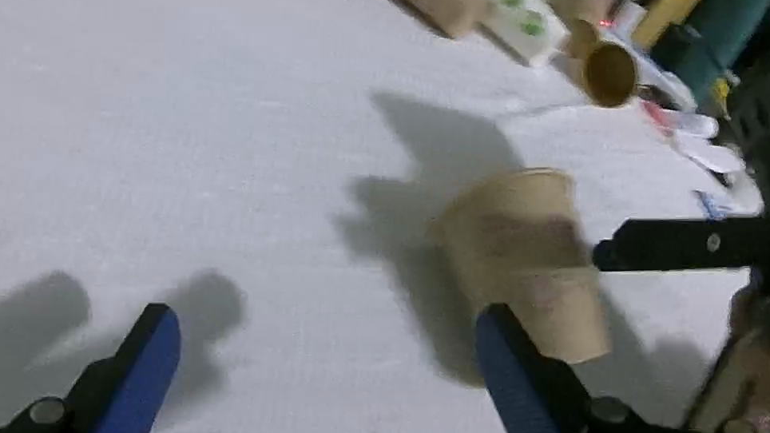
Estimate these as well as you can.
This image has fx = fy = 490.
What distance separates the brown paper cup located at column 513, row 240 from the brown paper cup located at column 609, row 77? about 377mm
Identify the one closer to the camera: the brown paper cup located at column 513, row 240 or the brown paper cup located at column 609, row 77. the brown paper cup located at column 513, row 240
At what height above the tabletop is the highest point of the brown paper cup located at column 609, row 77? about 62mm
